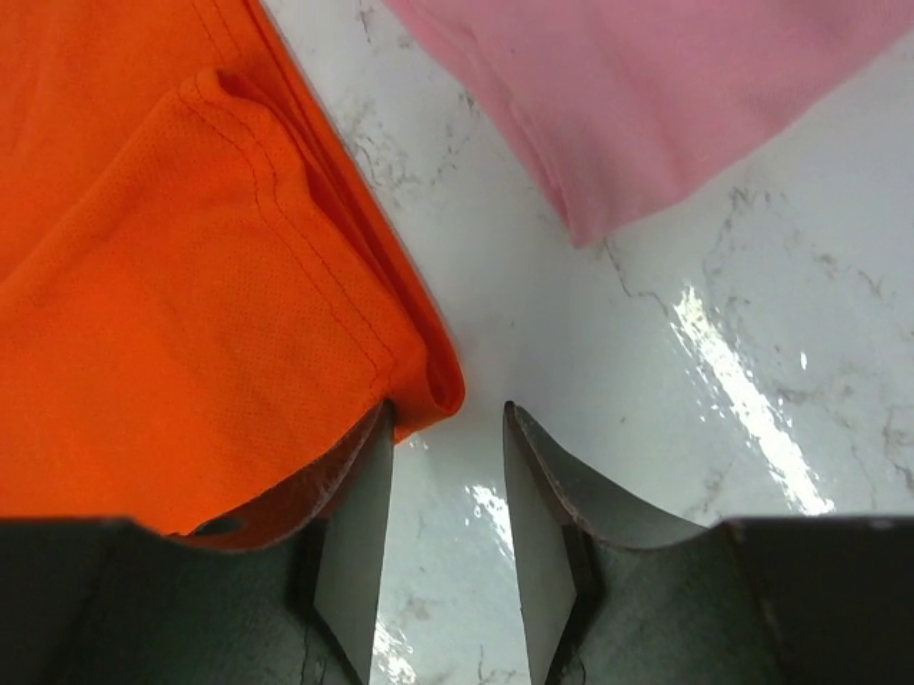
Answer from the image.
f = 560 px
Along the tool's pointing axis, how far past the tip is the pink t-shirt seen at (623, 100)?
1.1 inches

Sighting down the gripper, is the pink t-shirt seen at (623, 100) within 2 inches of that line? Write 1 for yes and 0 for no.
0

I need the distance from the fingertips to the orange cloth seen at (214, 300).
3.2 inches

